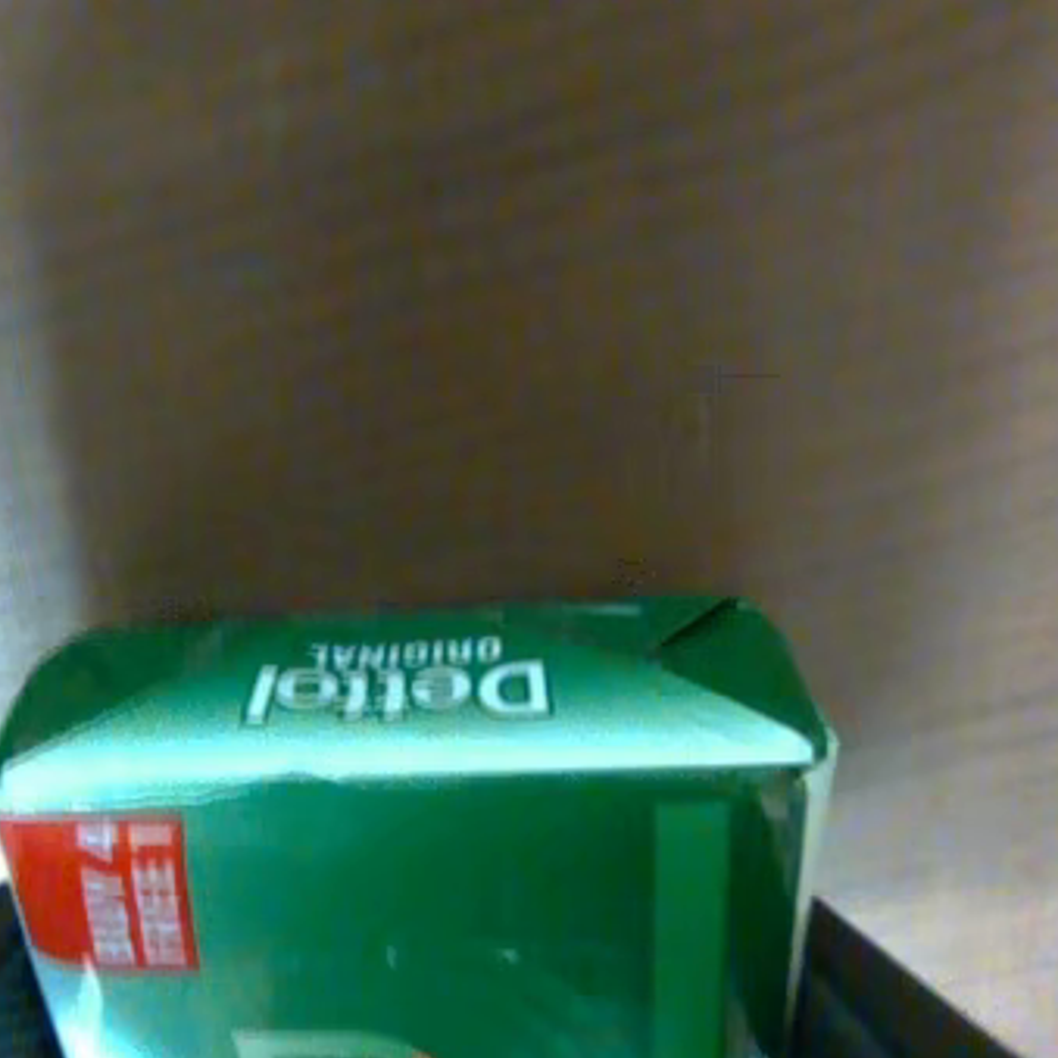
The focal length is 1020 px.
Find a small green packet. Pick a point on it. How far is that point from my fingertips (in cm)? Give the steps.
Where the fingertips would meet: pixel (400, 926), depth ≈ 9.5 cm
Small green packet: pixel (407, 841), depth ≈ 6.3 cm
Forward = object depth - fingertip depth = 6.3 - 9.5 = -3.2 cm
Right of the fingertips ≈ 0.0 cm
Down from the fingertips ≈ -1.7 cm
Distance = sqrt(forward^2 + right^2 + down^2) = sqrt((-3.2)^2 + 0.0^2 + (-1.7)^2) = 3.6 cm
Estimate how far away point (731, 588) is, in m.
0.09
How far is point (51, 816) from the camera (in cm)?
6.5
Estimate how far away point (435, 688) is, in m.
0.07
